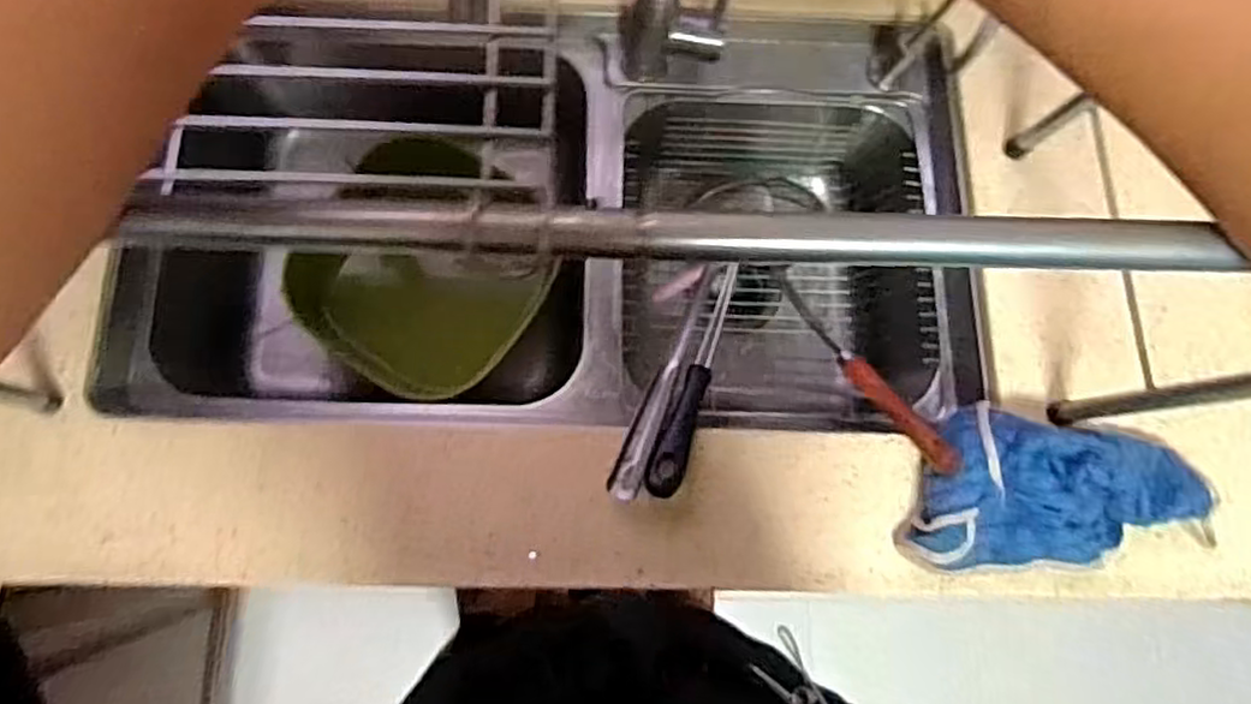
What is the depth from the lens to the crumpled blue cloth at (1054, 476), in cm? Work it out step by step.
Edge pixels: (923, 470), (1203, 524)
Physical span parallel to the image plane ~ 23.1 cm
Span in pixels = sqrt((1203 - 923)**2 + (524 - 470)**2) = 285 px
Focal length ~ 790 px
Depth = focal length * physical span / span in pixels = 790 * 23.1 / 285 = 64.0 cm
